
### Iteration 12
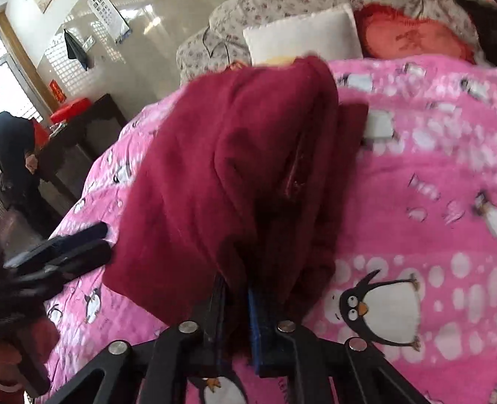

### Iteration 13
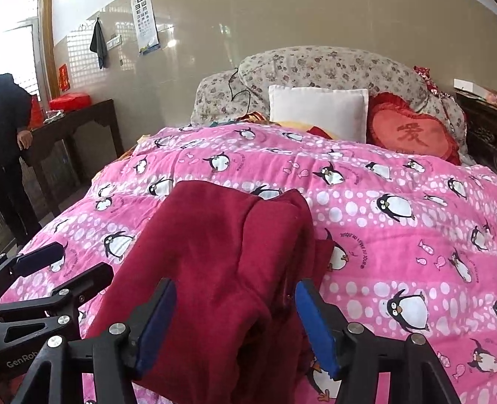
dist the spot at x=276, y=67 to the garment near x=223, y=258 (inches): 38
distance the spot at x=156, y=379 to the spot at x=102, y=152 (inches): 87
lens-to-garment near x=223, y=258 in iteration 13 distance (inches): 8
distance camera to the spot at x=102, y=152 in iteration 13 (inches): 71
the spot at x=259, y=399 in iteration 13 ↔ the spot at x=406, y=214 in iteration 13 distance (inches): 10
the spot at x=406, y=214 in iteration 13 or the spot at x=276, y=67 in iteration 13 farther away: spot at x=276, y=67 in iteration 13
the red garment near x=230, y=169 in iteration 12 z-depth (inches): 5
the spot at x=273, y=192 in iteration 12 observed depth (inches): 5
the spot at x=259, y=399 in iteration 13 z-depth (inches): 4
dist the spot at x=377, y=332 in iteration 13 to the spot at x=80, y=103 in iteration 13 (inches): 86
